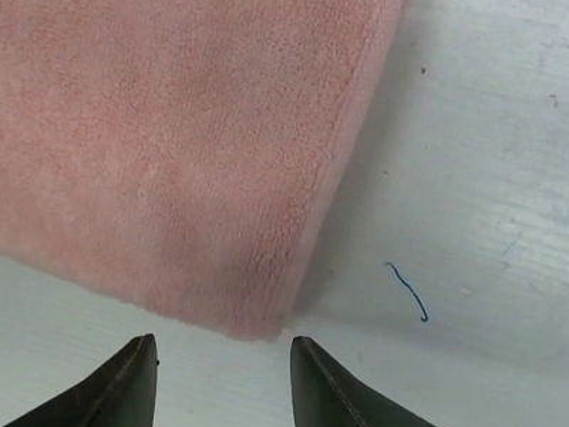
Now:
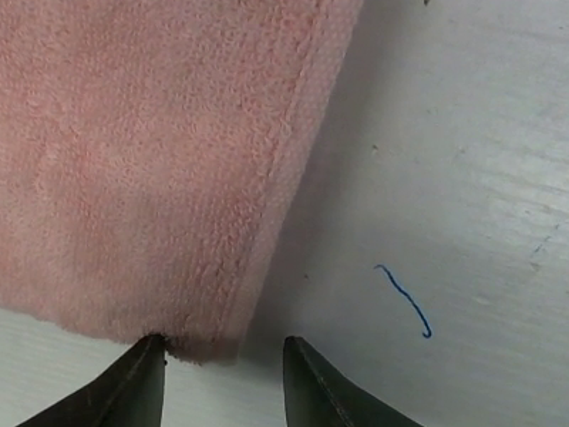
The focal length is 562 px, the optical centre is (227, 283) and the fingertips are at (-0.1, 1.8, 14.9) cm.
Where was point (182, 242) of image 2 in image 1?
[248, 236]
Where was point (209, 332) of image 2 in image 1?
[261, 311]
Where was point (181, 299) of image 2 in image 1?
[242, 282]
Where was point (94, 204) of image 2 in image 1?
[181, 208]
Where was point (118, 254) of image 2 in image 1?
[197, 245]
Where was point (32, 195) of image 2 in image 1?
[134, 201]
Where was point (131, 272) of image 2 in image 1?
[206, 260]
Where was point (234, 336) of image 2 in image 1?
[279, 315]
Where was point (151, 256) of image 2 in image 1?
[223, 247]
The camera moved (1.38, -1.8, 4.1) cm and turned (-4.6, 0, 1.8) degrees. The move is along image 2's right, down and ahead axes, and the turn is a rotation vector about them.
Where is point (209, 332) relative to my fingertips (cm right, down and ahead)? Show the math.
Same point in image 1: (261, 311)
Lens distortion: small
Without the rotation = (261, 311) rotated by (4.6, 0, -1.8) degrees = (261, 265)
Disparity in y = 265 − 332 = -67 px
Pixels from centre = 265 − 283 = -18 px
Depth = (focal length × move down − pixels from centre × move ahead) / disparity = (562 × (-1.8) − (-18) × 4.1) / (-67) = (-1011.6 − (-73.8)) / (-67) = -937.8 / (-67) = 14.0 cm
Right of the camera = (x − centre x) × depth / focal length = (209 − 227) × 14.0 / 562 = -0.4 cm
Down from the camera = (y − centre y) × depth / focal length = (332 − 283) × 14.0 / 562 = 1.2 cm
From the fingertips = (right, down, depth) − fingertips = (-0.4, 1.2, 14.0) − (-0.1, 1.8, 14.9) = (-0.3, -0.6, -0.9) cm
Between the fingers? maybe
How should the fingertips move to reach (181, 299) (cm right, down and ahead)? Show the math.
Same point in image 1: (242, 282)
Lens distortion: small
Without the rotation = (242, 282) rotated by (4.6, 0, -1.8) degrees = (241, 236)
Disparity in y = 236 − 299 = -63 px
Pixels from centre = 236 − 283 = -47 px
Depth = (focal length × move down − pixels from centre × move ahead) / disparity = (562 × (-1.8) − (-47) × 4.1) / (-63) = (-1011.6 − (-192.7)) / (-63) = -818.9 / (-63) = 13.0 cm
Right of the camera = (x − centre x) × depth / focal length = (181 − 227) × 13.0 / 562 = -1.1 cm
Down from the camera = (y − centre y) × depth / focal length = (299 − 283) × 13.0 / 562 = 0.4 cm
From the fingertips = (right, down, depth) − fingertips = (-1.1, 0.4, 13.0) − (-0.1, 1.8, 14.9) = (-1.0, -1.4, -1.9) cm
Between the fingers? no
